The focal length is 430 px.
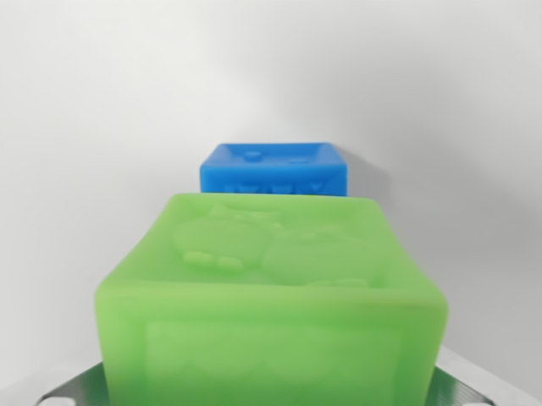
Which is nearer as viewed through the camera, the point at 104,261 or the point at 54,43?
the point at 54,43

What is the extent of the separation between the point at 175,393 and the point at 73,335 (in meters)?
0.18

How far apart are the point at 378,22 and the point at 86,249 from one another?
0.18 metres

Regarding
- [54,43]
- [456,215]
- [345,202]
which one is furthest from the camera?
[456,215]

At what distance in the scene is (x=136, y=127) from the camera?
0.20 meters

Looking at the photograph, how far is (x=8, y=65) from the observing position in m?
0.20

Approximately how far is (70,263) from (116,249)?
0.03 meters

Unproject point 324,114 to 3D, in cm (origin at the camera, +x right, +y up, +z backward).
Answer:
(2.2, 4.2, -20.2)

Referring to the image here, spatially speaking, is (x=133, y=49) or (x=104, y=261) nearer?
(x=133, y=49)

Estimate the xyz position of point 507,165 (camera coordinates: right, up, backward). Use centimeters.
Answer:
(11.1, 1.9, -20.8)

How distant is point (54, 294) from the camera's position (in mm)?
227

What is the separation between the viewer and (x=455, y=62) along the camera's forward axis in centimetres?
19.6

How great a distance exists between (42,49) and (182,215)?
0.15 meters

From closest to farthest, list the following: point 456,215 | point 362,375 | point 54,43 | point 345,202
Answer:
point 362,375, point 345,202, point 54,43, point 456,215

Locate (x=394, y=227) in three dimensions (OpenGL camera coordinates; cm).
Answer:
(5.9, -1.2, -21.6)

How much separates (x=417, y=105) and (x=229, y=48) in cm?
9.0

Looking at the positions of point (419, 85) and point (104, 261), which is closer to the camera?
point (419, 85)

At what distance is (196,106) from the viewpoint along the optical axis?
0.20m

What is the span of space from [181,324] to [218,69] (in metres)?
0.15

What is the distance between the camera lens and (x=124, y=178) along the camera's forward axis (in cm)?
21.0

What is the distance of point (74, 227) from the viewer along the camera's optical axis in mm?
217

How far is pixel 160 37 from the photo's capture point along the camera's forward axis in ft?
0.63

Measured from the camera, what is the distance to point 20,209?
0.703 ft
